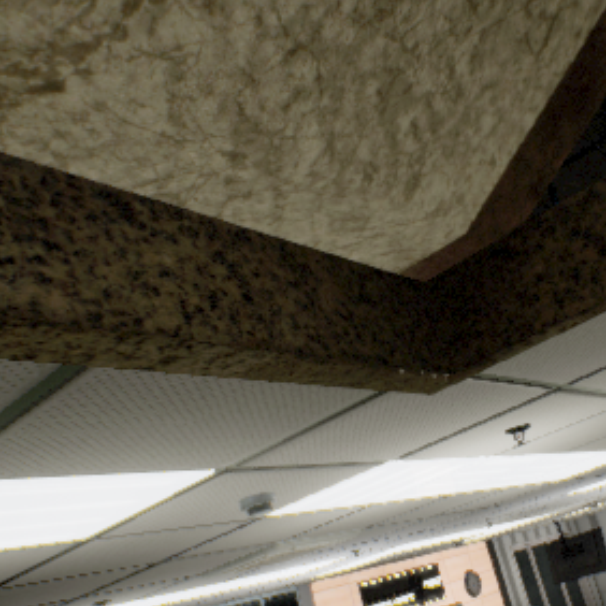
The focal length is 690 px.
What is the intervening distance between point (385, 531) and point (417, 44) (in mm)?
6151

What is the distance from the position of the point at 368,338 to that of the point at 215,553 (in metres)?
3.70

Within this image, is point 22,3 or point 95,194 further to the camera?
point 95,194

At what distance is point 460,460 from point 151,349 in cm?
298

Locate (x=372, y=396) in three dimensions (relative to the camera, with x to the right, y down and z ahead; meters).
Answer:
(0.25, 0.32, 2.29)

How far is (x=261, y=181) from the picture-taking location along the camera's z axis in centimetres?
145

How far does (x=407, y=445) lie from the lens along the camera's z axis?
314 cm

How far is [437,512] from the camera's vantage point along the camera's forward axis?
6.38 m

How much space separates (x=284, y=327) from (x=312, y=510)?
2.98 meters

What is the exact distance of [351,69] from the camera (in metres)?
1.35

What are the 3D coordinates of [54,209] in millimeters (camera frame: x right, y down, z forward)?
(-397, -152, 1273)

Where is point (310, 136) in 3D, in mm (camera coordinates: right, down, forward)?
(29, -323, 1389)

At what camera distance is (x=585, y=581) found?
59.2ft

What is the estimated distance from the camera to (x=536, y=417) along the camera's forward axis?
3284mm

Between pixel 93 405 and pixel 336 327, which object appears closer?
pixel 336 327

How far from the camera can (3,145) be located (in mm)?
1244

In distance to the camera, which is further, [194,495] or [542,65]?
[194,495]

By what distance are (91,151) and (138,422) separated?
2.98 feet

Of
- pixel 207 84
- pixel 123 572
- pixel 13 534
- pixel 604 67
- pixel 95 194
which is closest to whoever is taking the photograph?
pixel 207 84

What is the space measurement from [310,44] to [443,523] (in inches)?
289

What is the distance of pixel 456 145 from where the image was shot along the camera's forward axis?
5.29 feet

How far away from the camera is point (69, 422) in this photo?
1.86m

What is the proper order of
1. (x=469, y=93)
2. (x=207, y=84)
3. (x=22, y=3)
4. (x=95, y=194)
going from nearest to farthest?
(x=22, y=3)
(x=207, y=84)
(x=95, y=194)
(x=469, y=93)
